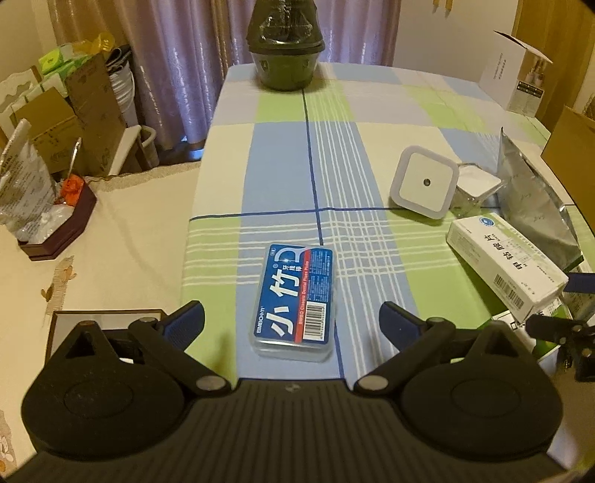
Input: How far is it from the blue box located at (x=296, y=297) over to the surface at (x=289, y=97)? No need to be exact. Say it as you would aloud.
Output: thirty-six centimetres
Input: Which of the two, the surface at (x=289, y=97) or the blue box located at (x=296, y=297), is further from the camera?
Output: the surface at (x=289, y=97)
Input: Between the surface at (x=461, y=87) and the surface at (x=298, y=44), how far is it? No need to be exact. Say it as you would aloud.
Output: forty-five centimetres
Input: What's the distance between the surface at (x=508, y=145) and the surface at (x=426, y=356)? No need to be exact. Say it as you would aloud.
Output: thirty-two centimetres
